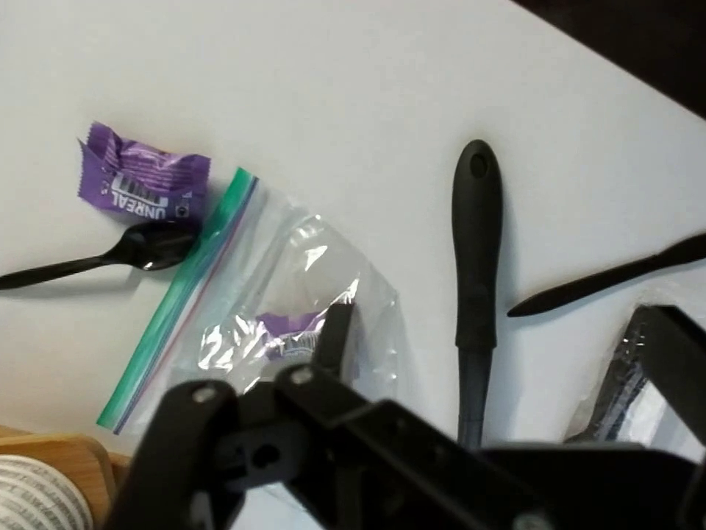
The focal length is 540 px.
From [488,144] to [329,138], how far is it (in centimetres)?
9.3

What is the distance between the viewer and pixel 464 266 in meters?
0.302

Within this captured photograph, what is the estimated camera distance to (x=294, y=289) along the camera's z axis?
1.090 feet

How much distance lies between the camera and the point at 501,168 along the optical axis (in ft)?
1.022

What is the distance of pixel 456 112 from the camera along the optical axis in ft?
1.009

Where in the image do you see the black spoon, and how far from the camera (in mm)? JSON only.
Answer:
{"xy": [476, 286], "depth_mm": 299}

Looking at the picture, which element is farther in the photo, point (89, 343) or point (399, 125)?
point (89, 343)

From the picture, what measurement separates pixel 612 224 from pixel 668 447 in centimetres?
15.7

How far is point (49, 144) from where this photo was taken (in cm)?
32.8

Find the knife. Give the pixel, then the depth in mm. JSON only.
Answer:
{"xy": [643, 268], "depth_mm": 314}

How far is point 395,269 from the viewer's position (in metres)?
0.329

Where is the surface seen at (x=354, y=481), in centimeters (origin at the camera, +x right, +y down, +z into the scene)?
(0.0, 3.8, 9.5)

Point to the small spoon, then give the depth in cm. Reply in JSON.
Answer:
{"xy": [116, 255], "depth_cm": 32.9}

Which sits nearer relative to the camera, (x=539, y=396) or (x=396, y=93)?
(x=396, y=93)

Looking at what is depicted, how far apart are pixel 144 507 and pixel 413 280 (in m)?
0.257

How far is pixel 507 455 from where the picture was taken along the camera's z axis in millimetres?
92

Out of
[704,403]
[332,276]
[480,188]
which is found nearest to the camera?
[704,403]

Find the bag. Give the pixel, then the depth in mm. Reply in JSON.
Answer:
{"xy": [304, 272], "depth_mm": 330}

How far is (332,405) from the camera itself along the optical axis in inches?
4.16

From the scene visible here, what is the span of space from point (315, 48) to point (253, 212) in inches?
3.94

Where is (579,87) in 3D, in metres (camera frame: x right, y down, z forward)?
(0.130, -0.102, 0.301)

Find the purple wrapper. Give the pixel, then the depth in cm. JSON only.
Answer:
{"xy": [142, 176], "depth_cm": 31.5}
